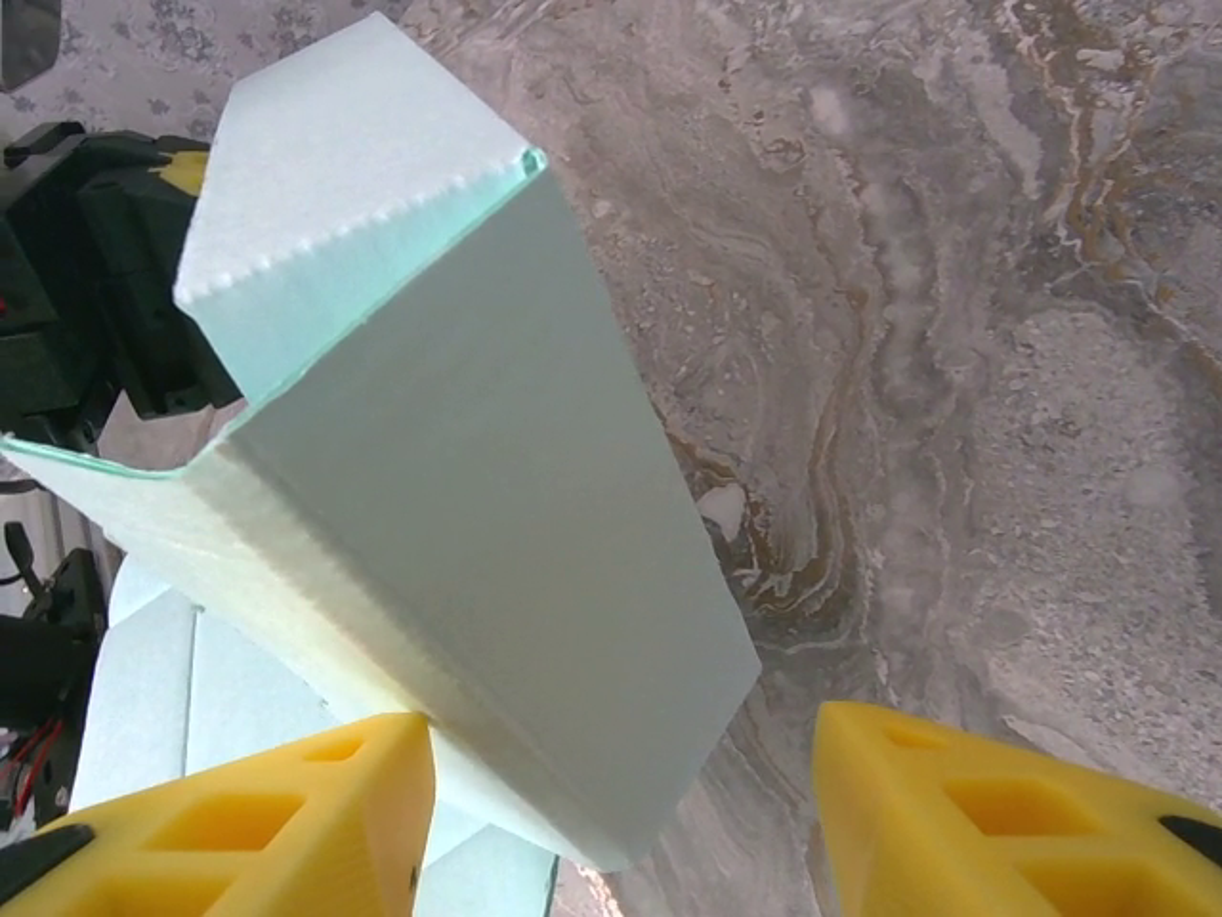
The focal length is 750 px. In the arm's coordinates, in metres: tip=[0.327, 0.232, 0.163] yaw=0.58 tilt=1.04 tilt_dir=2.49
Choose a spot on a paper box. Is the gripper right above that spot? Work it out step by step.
Paper box: at (461, 518)
Where the gripper would land: (890, 809)
Offset right in the picture ≈ -0.001 m
Offset up in the picture ≈ 0.019 m
Picture right, in the arm's axes = (cos(yaw), sin(yaw)) = (cos(0.58), sin(0.58)) = (0.836, 0.548)
Picture up, in the arm's axes = (-sin(yaw), cos(yaw)) = (-0.548, 0.836)
Move = offset right × picture right + offset up × picture up = -0.001 × (0.836, 0.548) + 0.019 × (-0.548, 0.836) = (-0.011, 0.015) m
Goal = tip + move = (0.327, 0.232) + (-0.011, 0.015) = (0.316, 0.247) m
Distance to move = √((-0.011)² + 0.015²) = 0.019 m
Lined up (within 0.02 m)? 0.019 < 0.02, so yes
